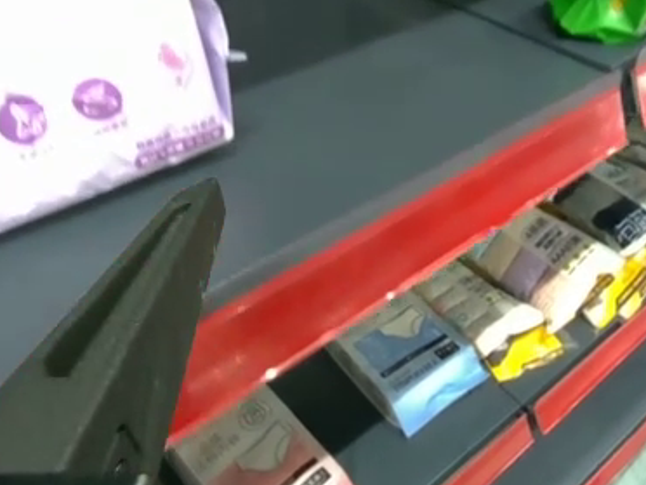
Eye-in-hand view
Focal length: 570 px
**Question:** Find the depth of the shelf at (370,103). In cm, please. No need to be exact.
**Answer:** 35 cm.

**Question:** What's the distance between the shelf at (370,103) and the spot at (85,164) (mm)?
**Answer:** 161 mm.

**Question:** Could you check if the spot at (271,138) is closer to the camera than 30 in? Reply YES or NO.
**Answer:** YES.

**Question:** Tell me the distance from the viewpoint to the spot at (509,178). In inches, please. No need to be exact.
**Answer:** 12 in.

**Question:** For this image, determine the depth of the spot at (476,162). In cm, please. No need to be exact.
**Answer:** 30 cm.

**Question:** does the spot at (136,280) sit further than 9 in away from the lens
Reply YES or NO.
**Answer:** NO.

